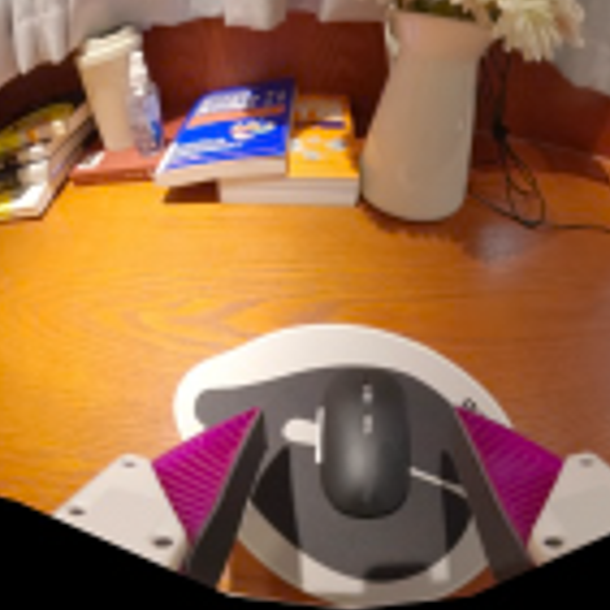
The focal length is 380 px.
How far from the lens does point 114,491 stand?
0.291 ft

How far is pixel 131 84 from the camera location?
0.35 metres

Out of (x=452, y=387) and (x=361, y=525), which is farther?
(x=452, y=387)

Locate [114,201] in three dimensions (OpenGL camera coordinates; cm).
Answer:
(-23.9, 12.0, -41.2)

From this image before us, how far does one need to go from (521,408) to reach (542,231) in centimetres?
24.0

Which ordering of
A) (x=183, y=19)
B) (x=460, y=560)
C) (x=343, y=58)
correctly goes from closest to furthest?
(x=460, y=560) → (x=183, y=19) → (x=343, y=58)

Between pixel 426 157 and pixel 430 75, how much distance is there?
84mm

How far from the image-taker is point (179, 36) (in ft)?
1.36

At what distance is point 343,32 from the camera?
41.8 cm

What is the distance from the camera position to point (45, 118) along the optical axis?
38.5 cm

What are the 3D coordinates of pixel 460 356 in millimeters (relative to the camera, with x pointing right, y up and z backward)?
(126, -45, -292)

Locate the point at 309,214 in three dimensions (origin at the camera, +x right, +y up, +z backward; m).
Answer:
(0.004, 0.096, -0.394)

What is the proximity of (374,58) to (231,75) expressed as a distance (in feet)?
0.69

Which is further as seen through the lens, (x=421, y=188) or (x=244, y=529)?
(x=421, y=188)

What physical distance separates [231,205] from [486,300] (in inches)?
11.13

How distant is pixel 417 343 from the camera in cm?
30.0

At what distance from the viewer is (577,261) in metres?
0.35

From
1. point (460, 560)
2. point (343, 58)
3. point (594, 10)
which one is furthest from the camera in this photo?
point (343, 58)

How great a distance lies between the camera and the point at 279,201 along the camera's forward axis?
1.306ft

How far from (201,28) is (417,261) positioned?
1.420 ft

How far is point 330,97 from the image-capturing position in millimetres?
486

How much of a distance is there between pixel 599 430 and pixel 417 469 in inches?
6.78
